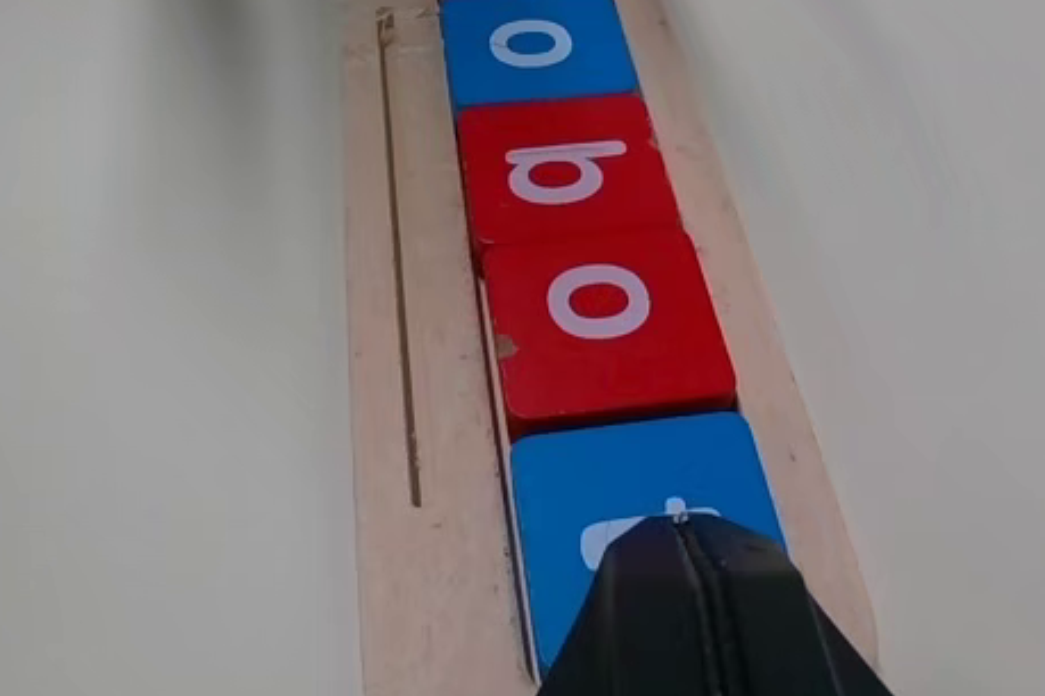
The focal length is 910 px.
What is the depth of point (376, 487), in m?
0.123
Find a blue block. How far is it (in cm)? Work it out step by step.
Location: (545, 42)
Endpoints: (444, 52), (623, 35)
Apparent size = √((623 − 444)² + (52 − 35)²) = 180 px
Actual size ≈ 3.3 cm
Depth = focal length × actual size ÷ apparent size = 910 × 3.3 ÷ 180 = 16.7 cm
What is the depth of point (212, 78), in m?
0.167
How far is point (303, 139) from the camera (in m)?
0.161
